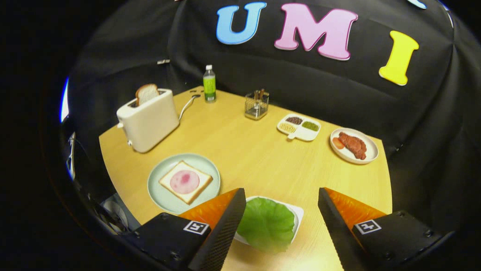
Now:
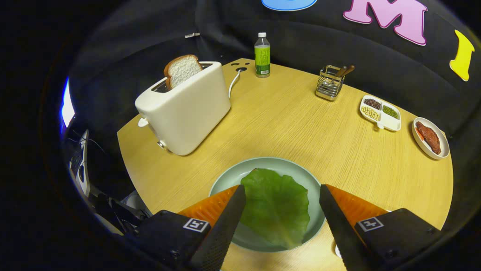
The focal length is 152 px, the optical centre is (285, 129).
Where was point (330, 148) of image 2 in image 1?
[241, 153]
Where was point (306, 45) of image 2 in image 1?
[246, 74]
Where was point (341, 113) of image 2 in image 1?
[261, 129]
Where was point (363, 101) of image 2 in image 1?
[284, 119]
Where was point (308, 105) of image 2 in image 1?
[236, 124]
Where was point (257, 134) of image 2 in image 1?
[191, 143]
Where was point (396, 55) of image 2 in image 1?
[321, 74]
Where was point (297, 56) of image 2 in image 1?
[240, 84]
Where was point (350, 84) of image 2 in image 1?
[281, 105]
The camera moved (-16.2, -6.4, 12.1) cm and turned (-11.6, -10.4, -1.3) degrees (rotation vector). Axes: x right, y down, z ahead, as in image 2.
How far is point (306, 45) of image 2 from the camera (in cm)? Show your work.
Match in image 1: (246, 74)
Lens distortion: too large to triangulate
Depth by eye ≈ 58.0 cm
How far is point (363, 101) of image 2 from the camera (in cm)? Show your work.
Match in image 1: (284, 119)
Lens distortion: too large to triangulate
Depth by eye ≈ 47.8 cm
